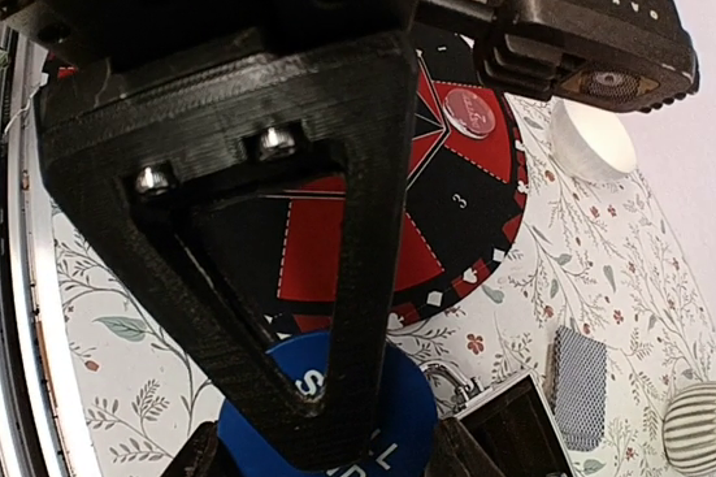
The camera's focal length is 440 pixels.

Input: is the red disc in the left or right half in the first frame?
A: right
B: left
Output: A
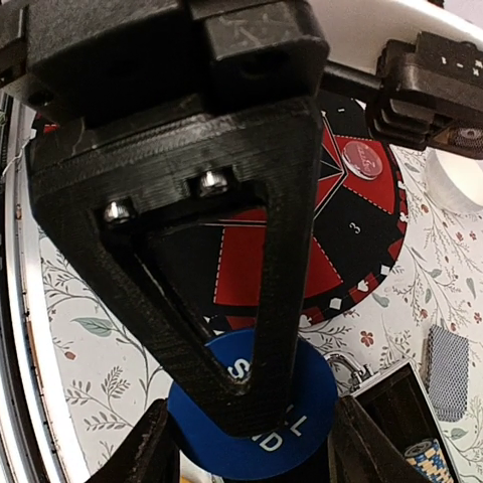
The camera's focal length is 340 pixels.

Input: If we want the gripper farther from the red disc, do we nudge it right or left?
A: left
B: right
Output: A
